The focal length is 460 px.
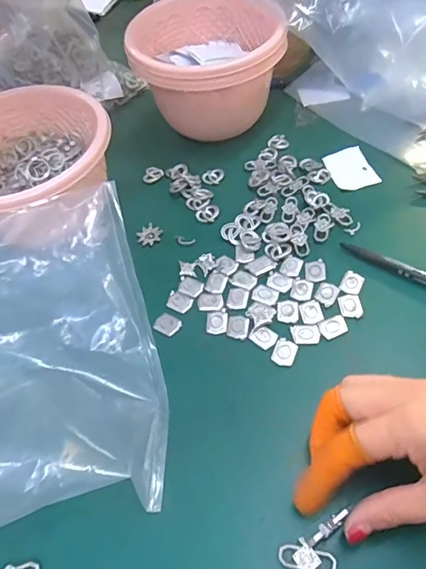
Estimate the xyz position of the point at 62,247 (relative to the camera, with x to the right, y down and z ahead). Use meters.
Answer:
(-0.102, -0.025, 0.316)

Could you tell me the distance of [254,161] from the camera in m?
0.455

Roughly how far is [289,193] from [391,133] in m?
0.141

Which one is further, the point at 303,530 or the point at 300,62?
the point at 300,62

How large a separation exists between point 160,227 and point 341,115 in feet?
0.796

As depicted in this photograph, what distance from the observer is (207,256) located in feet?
1.290

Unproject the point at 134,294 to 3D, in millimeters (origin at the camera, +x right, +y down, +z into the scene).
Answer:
(-54, 7, 317)

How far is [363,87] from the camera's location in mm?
497

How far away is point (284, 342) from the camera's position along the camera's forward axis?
1.112 feet

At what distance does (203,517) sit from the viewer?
0.907 ft

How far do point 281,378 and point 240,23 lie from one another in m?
0.380

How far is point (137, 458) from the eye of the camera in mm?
292

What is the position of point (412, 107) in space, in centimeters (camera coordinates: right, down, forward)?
(20.9, -18.5, 47.6)

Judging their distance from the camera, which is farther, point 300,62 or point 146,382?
point 300,62

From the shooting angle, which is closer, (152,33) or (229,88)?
(229,88)

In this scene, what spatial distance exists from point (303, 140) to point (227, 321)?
0.229m

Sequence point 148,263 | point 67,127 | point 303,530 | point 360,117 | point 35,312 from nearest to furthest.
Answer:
1. point 303,530
2. point 35,312
3. point 148,263
4. point 67,127
5. point 360,117

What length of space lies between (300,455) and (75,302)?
7.01 inches

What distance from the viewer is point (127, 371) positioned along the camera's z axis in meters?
0.313

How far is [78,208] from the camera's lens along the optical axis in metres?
0.321

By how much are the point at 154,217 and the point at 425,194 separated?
0.247 m

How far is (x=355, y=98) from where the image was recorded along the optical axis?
1.655 feet

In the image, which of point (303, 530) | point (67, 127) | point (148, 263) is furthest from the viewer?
point (67, 127)
